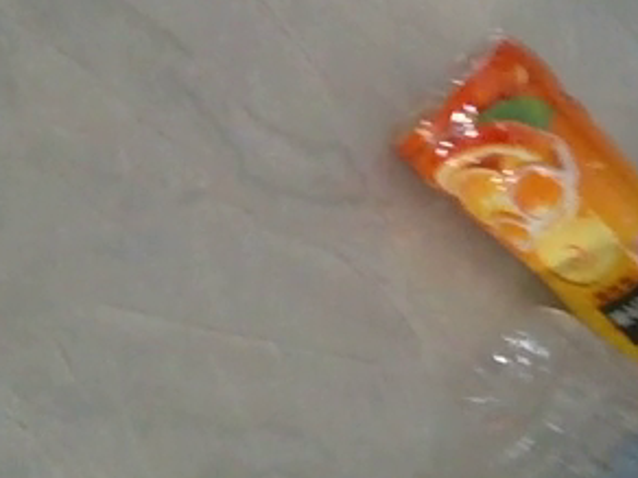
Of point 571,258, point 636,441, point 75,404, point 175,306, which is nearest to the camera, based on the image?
point 75,404

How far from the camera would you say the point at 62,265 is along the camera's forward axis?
270mm

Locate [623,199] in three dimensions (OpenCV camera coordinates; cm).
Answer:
(11.0, -1.5, 32.4)

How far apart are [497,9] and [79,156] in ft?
0.780

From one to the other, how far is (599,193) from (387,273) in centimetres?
8.2

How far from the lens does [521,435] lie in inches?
13.03

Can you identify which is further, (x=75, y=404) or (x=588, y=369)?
(x=588, y=369)

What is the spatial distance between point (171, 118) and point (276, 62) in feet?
0.191

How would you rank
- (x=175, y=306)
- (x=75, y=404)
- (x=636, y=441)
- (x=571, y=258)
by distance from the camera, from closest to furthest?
(x=75, y=404) < (x=175, y=306) < (x=636, y=441) < (x=571, y=258)

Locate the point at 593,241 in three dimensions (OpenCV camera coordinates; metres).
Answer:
(0.100, 0.000, 0.327)

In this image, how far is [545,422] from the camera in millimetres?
337

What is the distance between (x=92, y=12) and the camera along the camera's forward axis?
1.031ft

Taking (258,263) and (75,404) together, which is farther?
(258,263)

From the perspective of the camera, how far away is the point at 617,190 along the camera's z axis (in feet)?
1.061

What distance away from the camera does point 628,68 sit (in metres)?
0.463

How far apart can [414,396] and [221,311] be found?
78mm

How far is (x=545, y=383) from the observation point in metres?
0.345

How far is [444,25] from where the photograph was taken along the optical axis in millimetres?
406

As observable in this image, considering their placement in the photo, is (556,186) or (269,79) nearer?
(556,186)

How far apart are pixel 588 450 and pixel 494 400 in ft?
0.129

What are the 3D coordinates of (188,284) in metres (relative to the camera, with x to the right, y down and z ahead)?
(-0.044, 0.015, 0.290)

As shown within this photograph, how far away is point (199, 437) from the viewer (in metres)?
0.271

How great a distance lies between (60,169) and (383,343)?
131 millimetres
